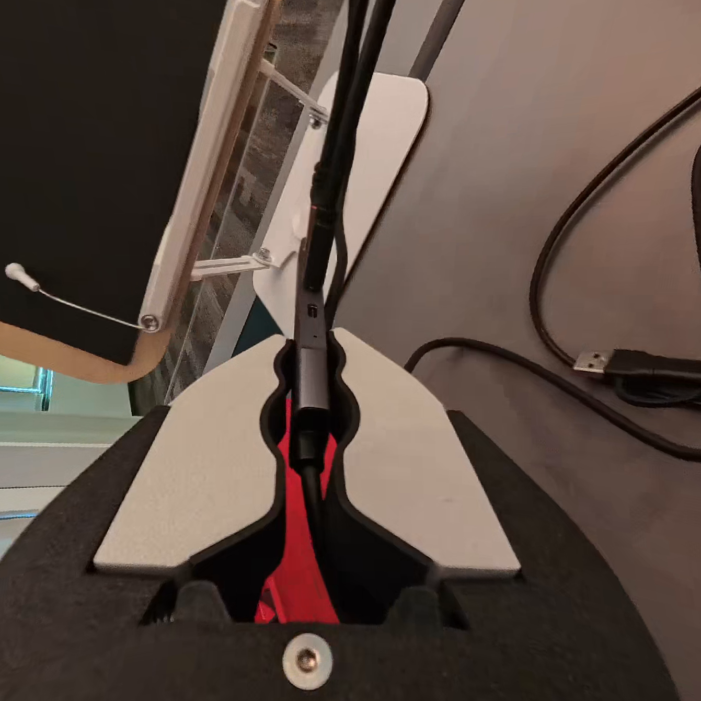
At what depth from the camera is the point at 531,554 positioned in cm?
6.7

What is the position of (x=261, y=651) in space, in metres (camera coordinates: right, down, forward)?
(-0.011, 0.036, 0.048)

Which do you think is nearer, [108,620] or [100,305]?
[108,620]

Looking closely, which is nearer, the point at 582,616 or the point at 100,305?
the point at 582,616

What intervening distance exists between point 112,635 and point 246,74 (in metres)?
0.260

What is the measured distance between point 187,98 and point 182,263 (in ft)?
0.294

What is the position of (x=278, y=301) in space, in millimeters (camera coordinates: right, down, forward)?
(-75, -48, 420)

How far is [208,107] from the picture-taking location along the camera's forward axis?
218 mm

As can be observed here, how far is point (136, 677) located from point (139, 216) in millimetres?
259

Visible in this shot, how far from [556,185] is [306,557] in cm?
22.3

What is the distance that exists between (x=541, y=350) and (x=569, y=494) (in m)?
0.067

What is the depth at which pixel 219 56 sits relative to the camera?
0.692 ft

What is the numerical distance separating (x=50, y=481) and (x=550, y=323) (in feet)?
11.905

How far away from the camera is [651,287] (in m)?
0.185

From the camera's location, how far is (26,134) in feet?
0.733

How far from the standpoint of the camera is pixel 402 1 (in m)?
0.344

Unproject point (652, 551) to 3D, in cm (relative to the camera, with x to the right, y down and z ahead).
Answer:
(11.4, 7.8, 17.0)

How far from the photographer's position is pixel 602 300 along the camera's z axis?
19.8 cm

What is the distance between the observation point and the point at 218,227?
276.9 cm

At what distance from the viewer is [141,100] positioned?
0.225 meters
